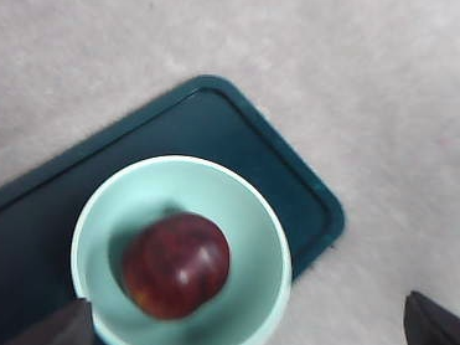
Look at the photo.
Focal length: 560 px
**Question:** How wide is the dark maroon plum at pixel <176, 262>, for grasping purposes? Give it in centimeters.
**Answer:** 6.3 cm

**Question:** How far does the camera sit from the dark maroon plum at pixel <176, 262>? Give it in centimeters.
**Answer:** 31.1 cm

